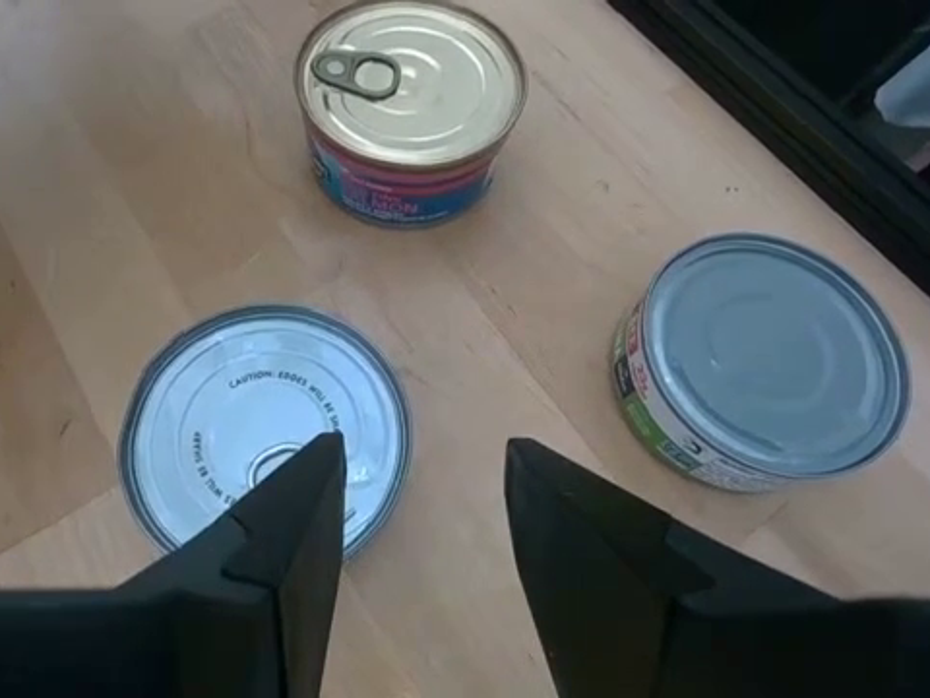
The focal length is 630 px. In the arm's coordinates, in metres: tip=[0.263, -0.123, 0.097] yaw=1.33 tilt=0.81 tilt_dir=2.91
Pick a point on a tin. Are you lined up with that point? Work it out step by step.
Tin: pixel (258, 431)
Going straight down, the gripper lands at: (409, 550)
Offset right in the image ~ -0.045 m
Offset up in the image ~ 0.029 m
Image right, in the arm's axes = (cos(yaw), sin(yaw)) = (cos(1.33), sin(1.33)) = (0.238, 0.971)
Image up, in the arm's axes = (-sin(yaw), cos(yaw)) = (-0.971, 0.238)
Move = offset right * image right + offset up * image up = -0.045 * (0.238, 0.971) + 0.029 * (-0.971, 0.238) = (-0.039, -0.037) m
New position = tip + move = (0.263, -0.123) + (-0.039, -0.037) = (0.224, -0.160) m
Distance to move = sqrt((-0.039)**2 + (-0.037)**2) = 0.054 m
Lined up (within 0.02 m)? 0.054 >= 0.02, so no
